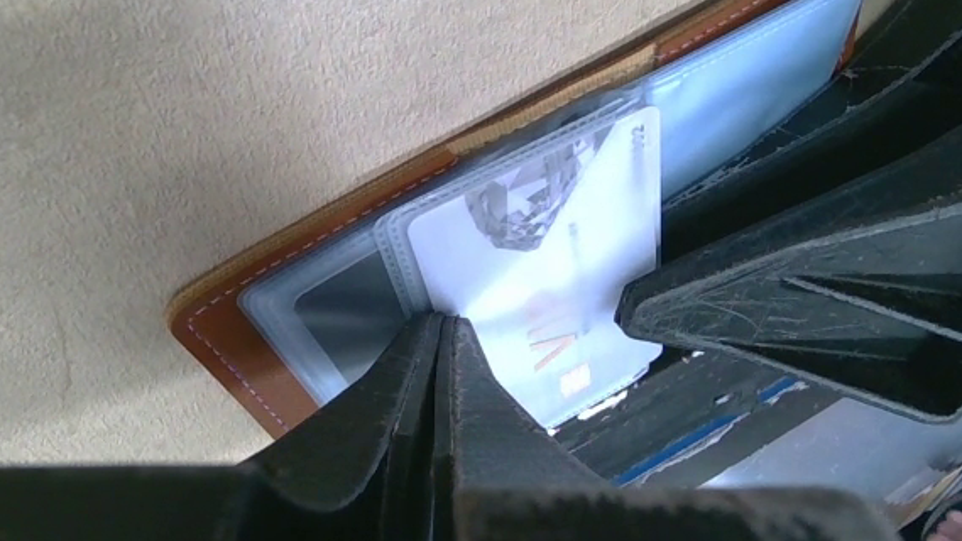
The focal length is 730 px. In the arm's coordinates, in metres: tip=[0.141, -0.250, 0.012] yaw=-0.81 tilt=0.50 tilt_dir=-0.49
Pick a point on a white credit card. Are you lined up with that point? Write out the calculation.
White credit card: pixel (545, 262)
Going straight down, the gripper lands at: (420, 299)
Error right in the picture ≈ 0.025 m
Error up in the picture ≈ 0.008 m
Picture right, in the arm's axes = (cos(yaw), sin(yaw)) = (cos(-0.81), sin(-0.81)) = (0.689, -0.724)
Picture up, in the arm's axes = (-sin(yaw), cos(yaw)) = (0.724, 0.689)
Move = error right * picture right + error up * picture up = 0.025 * (0.689, -0.724) + 0.008 * (0.724, 0.689) = (0.023, -0.013) m
New position = tip + move = (0.141, -0.250) + (0.023, -0.013) = (0.164, -0.263) m
Distance to move = sqrt(0.023^2 + (-0.013)^2) = 0.026 m
Lined up (within 0.02 m)? 0.026 >= 0.02, so no
